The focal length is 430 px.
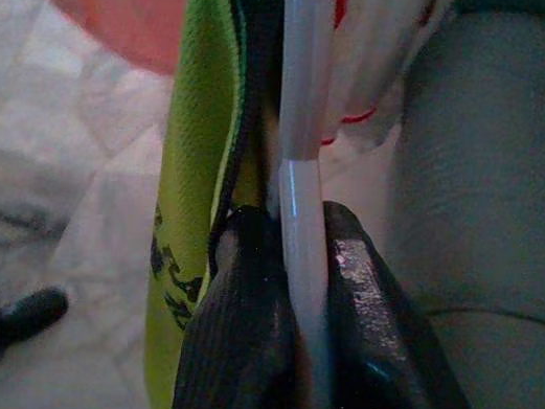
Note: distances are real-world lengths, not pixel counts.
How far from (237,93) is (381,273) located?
4.2cm

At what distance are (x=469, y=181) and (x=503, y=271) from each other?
0.418 ft

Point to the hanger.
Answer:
(303, 103)

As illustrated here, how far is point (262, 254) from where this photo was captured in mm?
70

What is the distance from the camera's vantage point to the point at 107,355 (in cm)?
72.7

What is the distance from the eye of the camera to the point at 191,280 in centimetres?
13.1

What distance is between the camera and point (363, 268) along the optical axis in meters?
0.066

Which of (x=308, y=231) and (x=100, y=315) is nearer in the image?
(x=308, y=231)

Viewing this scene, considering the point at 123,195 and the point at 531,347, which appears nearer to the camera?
the point at 531,347

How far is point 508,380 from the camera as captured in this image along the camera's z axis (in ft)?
1.296

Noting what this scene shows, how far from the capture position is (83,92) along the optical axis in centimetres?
100.0

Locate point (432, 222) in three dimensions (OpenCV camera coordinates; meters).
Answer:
(0.204, 0.022, 0.540)

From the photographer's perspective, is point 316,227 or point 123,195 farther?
point 123,195

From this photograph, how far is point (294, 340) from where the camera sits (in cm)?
6.1

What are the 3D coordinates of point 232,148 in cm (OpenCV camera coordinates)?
(-0.8, -1.2, 8.5)

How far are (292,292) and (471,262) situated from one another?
1.554 feet

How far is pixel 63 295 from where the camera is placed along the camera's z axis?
2.477ft
